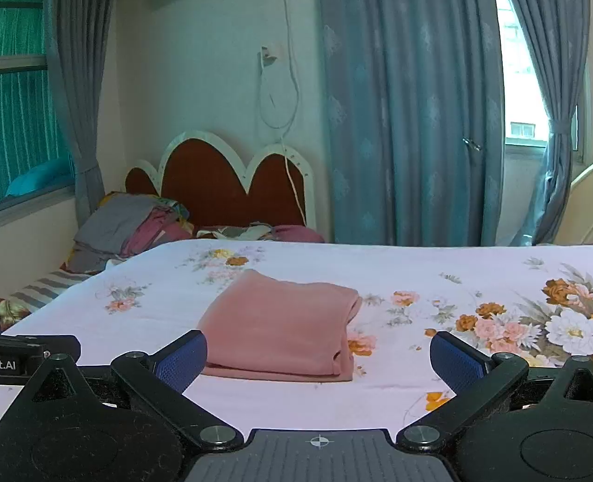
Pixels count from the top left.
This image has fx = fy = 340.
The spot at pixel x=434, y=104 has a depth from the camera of 136.0 cm.
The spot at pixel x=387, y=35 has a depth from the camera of 133.2 cm.
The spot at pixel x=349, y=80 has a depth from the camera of 147.4 cm.
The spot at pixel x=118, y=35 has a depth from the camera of 191.6 cm.
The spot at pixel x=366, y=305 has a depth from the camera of 60.4 cm.
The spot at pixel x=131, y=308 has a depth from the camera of 64.3 cm.
